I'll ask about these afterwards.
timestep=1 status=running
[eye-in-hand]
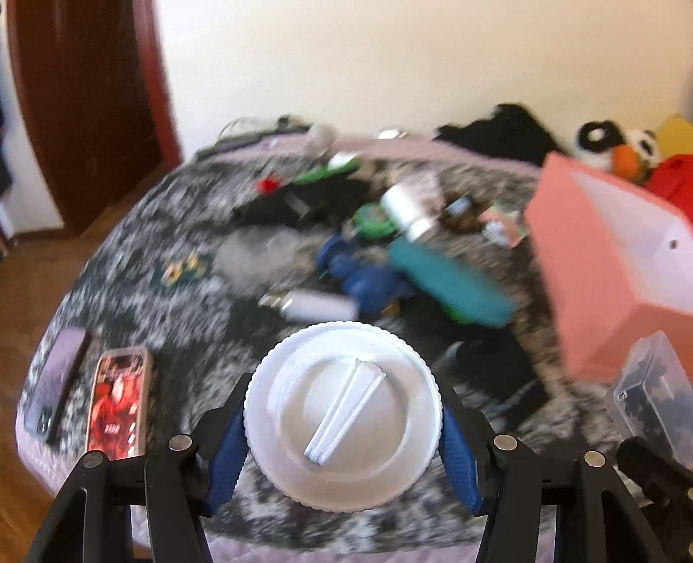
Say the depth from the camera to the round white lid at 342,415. 8.3 cm
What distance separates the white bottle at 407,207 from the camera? 37.8 cm
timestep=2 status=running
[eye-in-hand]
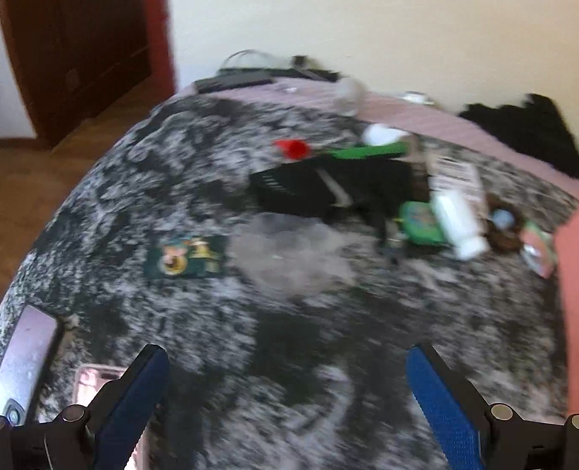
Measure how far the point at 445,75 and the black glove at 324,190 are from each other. 50.6 cm
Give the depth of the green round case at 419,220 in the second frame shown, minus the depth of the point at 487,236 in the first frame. -7.4 cm
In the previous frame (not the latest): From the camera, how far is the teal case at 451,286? 27.6 cm
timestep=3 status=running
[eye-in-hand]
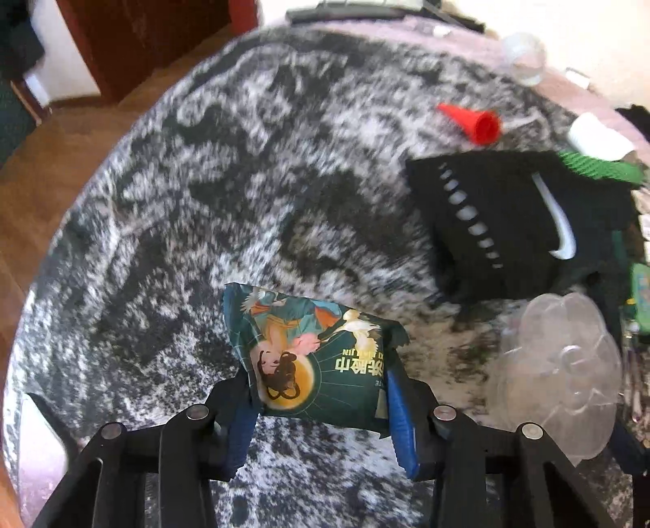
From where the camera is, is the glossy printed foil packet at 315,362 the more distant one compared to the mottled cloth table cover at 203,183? no
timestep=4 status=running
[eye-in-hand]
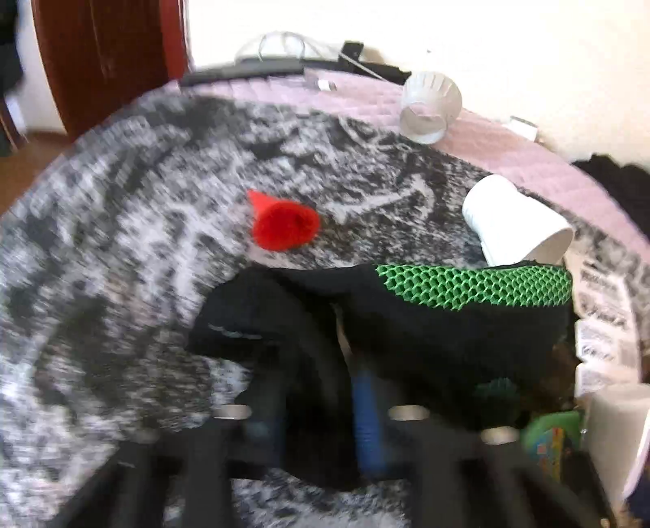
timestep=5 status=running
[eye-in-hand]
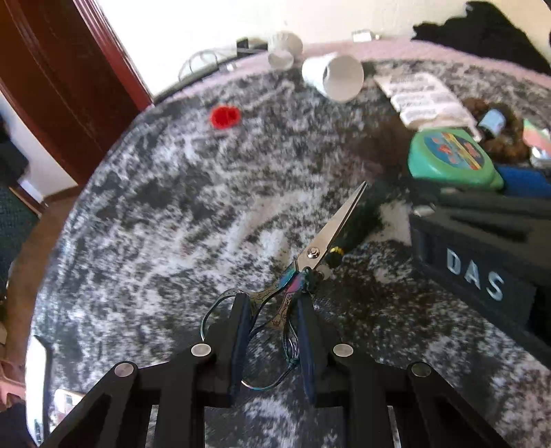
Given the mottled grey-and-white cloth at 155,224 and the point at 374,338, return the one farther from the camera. the mottled grey-and-white cloth at 155,224
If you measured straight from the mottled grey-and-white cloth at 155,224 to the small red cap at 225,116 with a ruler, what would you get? 14.8 cm
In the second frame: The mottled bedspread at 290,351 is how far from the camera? 22.9 cm
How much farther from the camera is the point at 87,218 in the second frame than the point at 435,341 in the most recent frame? 20.6 cm
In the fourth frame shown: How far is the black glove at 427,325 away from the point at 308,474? 7.2 cm
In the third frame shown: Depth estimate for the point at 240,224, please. 15.2 cm
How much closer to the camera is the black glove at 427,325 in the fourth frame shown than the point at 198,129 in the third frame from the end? 9.7 cm
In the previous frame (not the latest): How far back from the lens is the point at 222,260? 14.3 cm
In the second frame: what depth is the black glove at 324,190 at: 32.9 cm
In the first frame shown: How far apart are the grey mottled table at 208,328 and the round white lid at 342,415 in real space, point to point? 25.4 cm
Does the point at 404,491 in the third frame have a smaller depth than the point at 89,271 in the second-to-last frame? yes
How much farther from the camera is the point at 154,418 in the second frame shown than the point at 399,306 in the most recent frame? 5.6 cm
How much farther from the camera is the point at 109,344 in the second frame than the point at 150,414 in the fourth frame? 11.9 cm
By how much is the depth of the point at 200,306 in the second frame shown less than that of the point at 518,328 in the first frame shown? 4.3 cm
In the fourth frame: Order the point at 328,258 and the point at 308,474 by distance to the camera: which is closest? the point at 308,474
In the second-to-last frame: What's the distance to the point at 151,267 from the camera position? 13.5 cm
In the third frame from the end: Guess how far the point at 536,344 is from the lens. 11.9 cm
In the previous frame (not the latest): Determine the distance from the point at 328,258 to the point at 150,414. 12.1 cm
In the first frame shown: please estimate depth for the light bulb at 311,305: 28.7 cm
